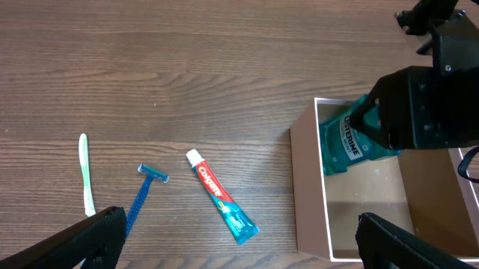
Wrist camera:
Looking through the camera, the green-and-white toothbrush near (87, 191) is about 32.3 centimeters away.
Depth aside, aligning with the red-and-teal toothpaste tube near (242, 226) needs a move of 0.3 centimeters to the right and 18.2 centimeters down.
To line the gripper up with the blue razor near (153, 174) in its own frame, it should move 11.8 centimeters to the left and 12.2 centimeters down.
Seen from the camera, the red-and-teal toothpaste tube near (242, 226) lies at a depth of 32.5 centimeters.
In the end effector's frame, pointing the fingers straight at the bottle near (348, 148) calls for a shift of 13.0 centimeters to the right and 7.0 centimeters down.
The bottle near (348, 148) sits 23.6 centimeters from the gripper's fingertips.
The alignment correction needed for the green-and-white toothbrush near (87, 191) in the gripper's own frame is 20.5 centimeters to the left and 13.8 centimeters down.
